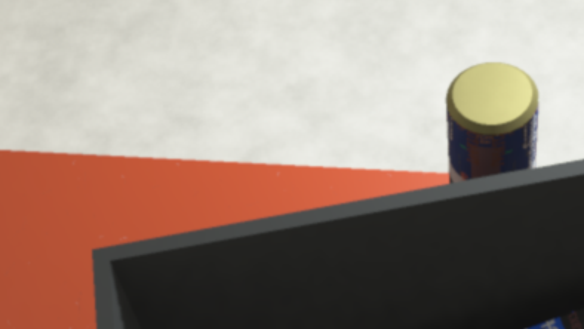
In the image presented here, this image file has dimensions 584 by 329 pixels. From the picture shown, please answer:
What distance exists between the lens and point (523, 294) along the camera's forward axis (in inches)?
30.08

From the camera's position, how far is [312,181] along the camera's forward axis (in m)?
0.900

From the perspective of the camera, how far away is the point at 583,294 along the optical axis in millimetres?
774

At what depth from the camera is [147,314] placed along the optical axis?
2.384 feet

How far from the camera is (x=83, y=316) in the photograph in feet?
2.818
